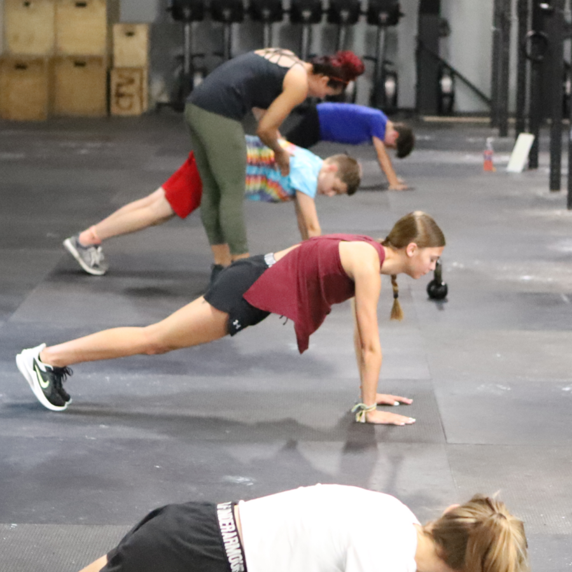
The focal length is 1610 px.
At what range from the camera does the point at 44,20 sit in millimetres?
17913

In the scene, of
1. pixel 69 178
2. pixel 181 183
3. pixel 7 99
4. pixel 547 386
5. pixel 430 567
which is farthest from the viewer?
pixel 7 99

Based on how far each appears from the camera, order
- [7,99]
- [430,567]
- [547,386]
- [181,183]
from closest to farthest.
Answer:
[430,567] → [547,386] → [181,183] → [7,99]

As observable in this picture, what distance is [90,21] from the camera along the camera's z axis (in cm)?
1800

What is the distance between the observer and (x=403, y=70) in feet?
63.6

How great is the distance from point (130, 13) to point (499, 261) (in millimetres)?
10960

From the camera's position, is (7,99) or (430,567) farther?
(7,99)

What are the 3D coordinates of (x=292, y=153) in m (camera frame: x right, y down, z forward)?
(0.03, -0.69, 8.33)

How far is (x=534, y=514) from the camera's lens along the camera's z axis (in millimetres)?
4858

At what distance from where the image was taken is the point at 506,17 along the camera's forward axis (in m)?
16.2

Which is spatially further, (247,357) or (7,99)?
(7,99)

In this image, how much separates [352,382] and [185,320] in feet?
3.25

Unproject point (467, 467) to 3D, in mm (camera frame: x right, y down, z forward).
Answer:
(599, 601, 5310)

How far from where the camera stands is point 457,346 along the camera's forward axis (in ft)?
23.5

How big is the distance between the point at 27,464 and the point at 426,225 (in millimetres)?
1526

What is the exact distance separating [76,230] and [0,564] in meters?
6.18

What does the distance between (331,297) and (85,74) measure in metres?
13.4

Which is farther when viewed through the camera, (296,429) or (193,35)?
(193,35)

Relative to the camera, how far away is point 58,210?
36.8ft

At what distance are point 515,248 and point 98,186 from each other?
3.94 metres

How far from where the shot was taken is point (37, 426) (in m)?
5.77

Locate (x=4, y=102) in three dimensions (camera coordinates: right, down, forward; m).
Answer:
(-3.06, -2.00, 17.60)

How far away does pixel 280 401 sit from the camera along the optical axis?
6.15m
